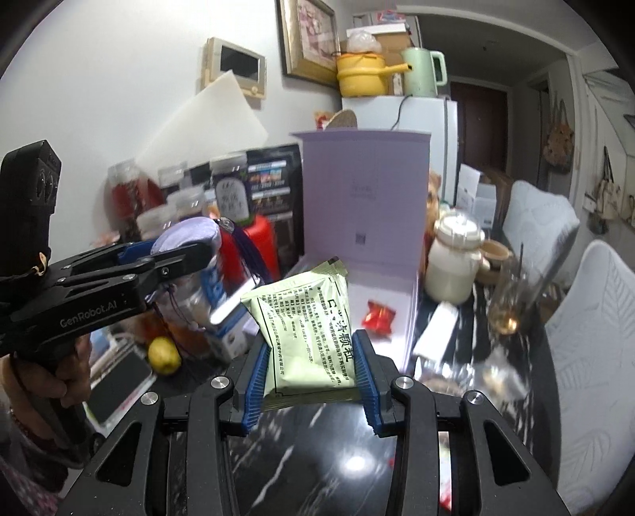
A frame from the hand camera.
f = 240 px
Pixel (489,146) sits 256.5 centimeters from the camera.
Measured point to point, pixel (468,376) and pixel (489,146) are 387.5 centimeters apart.
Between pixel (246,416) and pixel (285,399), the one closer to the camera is pixel (246,416).
